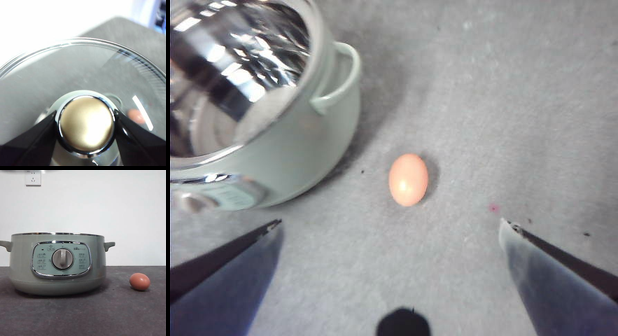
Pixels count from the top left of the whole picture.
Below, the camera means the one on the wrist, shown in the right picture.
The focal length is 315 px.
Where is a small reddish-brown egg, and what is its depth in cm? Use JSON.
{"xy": [408, 179], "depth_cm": 32.9}
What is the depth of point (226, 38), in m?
0.366
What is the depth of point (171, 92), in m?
0.375
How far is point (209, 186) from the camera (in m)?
0.294
